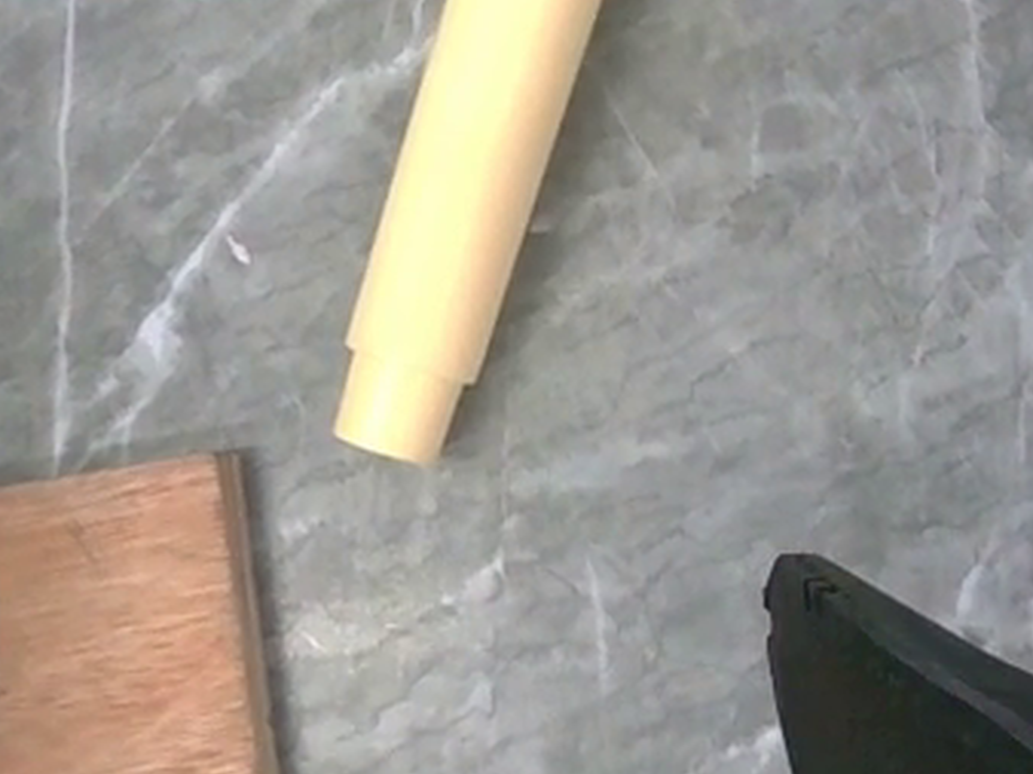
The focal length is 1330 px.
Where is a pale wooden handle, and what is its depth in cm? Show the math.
Pixel: (524, 22)
Endpoints: (438, 32), (576, 80)
Size in pixels = √((576 − 438)² + (80 − 32)²) = 146 px
Physical size ≈ 3.3 cm
Distance = focal length × physical size ÷ size in pixels = 1330 × 3.3 ÷ 146 = 30.1 cm
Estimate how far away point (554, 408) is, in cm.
31.0
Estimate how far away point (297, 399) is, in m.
0.327
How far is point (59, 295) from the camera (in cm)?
34.8
